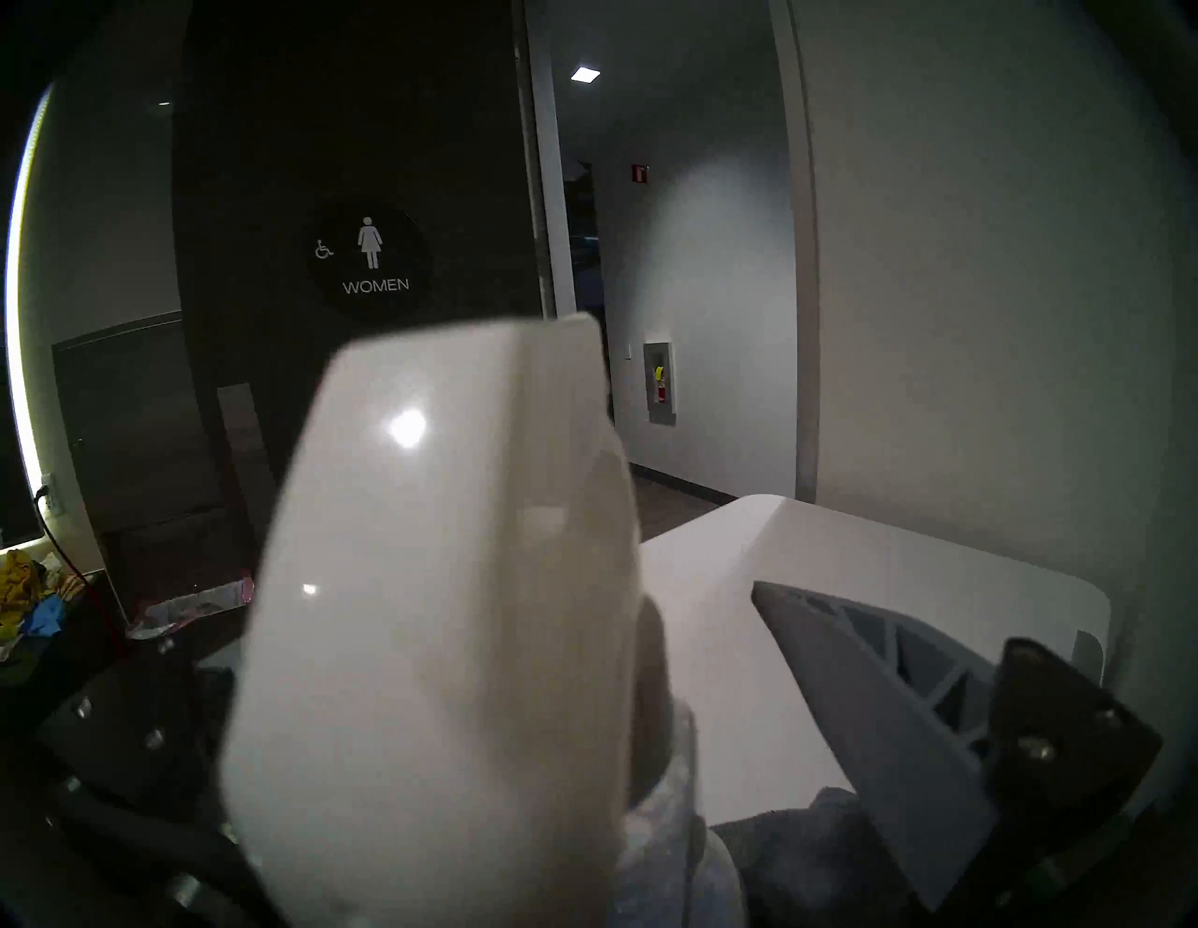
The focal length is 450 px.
Measure the width of the restroom sign near (368,259) from the image. I need it in millimeters.
Answer: Roughly 318 mm
What's the camera depth reading for the restroom sign near (368,259) in millimeters?
Answer: Roughly 1040 mm
